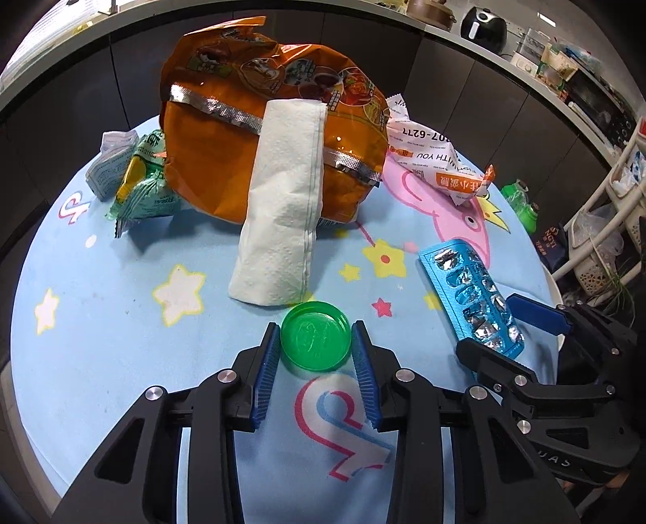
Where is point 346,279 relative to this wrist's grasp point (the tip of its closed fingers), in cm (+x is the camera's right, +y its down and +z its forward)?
(1.8, -2.9, 2.2)

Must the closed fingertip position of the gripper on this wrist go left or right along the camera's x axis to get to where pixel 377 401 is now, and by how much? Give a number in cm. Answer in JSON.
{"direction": "right", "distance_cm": 1.9}

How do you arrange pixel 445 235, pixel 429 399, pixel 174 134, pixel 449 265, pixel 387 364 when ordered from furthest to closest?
1. pixel 445 235
2. pixel 449 265
3. pixel 174 134
4. pixel 387 364
5. pixel 429 399

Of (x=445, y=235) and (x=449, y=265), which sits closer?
(x=449, y=265)

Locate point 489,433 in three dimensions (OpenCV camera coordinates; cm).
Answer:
(4.9, 4.6, 4.6)

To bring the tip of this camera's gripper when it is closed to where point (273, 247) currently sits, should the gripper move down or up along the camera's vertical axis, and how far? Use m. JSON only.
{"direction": "up", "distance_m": 0.047}

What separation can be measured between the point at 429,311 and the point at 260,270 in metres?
0.108

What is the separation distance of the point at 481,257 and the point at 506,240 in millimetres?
53

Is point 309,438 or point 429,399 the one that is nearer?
point 429,399

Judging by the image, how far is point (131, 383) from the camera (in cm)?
10.2

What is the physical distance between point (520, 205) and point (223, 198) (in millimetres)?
1009

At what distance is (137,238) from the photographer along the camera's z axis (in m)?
0.149

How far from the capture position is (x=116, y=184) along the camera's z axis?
0.552 feet

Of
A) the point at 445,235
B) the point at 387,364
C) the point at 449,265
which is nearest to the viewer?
the point at 387,364

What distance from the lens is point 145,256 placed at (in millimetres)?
144

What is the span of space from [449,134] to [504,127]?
337mm

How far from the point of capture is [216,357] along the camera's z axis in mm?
120

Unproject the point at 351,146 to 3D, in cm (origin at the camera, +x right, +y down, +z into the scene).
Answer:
(2.1, -7.6, 13.8)

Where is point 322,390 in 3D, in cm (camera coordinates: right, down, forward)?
(0.3, 6.2, 11.8)

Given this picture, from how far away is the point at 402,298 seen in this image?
15.0 cm

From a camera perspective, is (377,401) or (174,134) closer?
(377,401)

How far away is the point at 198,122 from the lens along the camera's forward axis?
112 mm

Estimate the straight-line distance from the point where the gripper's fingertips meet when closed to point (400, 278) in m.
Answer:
0.068

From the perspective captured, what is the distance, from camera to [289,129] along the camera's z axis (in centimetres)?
11.5

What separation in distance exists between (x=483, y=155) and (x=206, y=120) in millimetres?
1373

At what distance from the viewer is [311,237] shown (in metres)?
0.130

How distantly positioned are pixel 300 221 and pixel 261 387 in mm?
81
